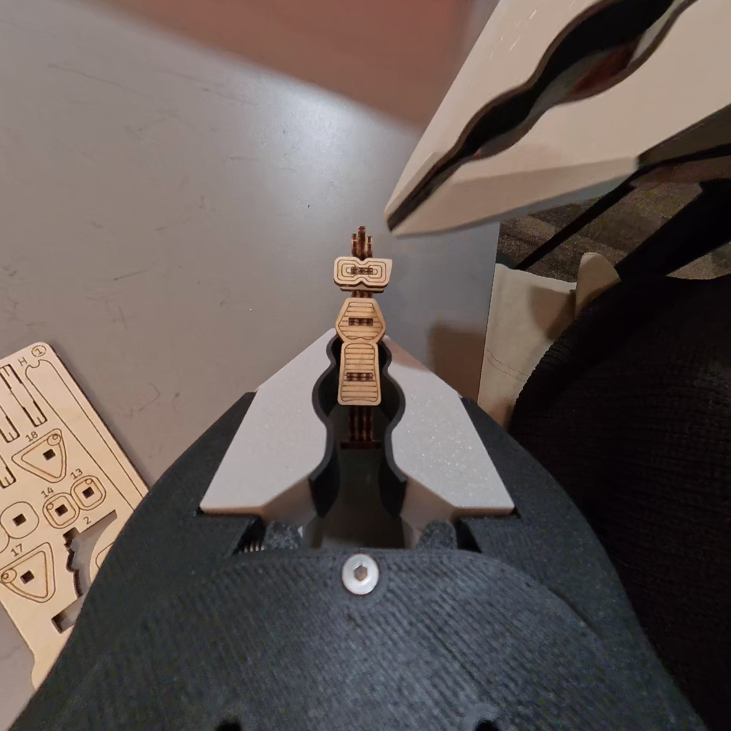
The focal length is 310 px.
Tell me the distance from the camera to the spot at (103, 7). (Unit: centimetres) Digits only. 16.7
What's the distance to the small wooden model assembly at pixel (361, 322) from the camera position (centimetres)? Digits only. 11.6
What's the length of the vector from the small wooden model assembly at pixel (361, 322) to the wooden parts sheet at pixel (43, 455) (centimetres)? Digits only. 13.2
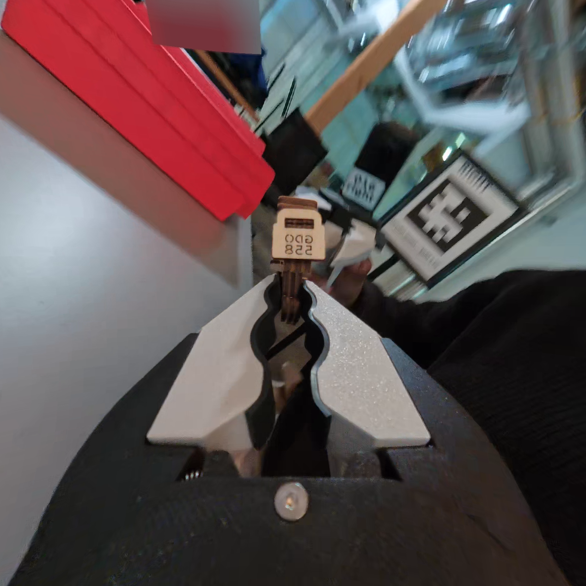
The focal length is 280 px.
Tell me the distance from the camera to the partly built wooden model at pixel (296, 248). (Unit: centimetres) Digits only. 11.5
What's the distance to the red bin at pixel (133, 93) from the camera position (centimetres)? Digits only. 31.9
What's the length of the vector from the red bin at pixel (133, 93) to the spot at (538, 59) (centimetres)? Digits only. 296.6
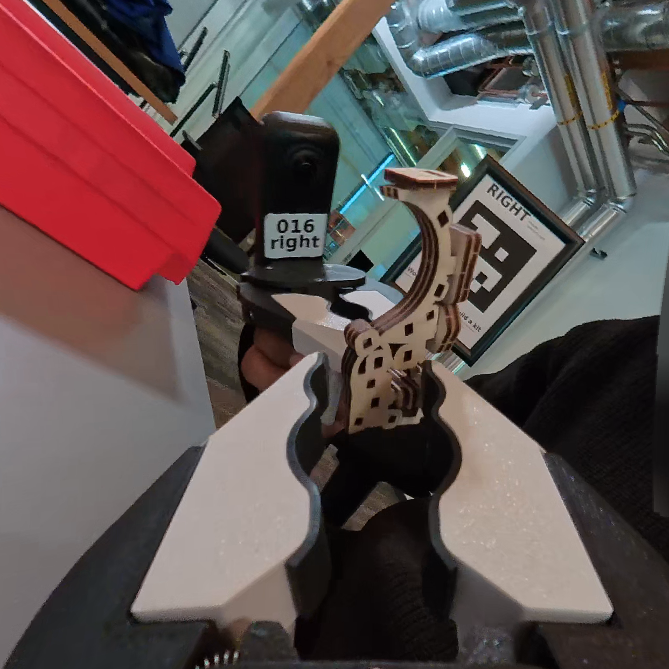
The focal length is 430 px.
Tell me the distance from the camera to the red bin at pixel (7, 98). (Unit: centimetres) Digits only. 31.6
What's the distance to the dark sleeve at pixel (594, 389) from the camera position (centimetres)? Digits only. 30.9
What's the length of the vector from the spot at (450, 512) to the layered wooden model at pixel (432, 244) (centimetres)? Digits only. 7.8
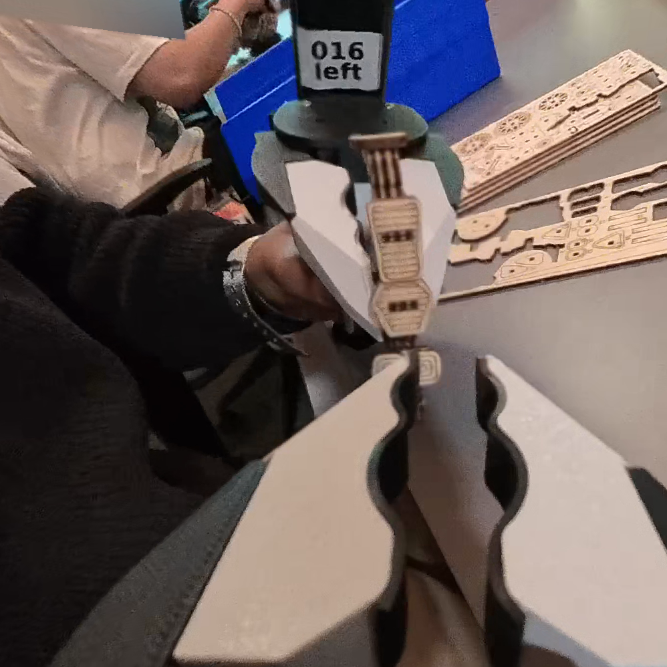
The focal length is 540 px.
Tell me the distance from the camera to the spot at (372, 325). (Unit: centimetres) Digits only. 18.7
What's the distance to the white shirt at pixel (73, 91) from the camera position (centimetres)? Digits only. 122.2
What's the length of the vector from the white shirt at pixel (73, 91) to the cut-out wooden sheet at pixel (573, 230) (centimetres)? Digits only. 114.6
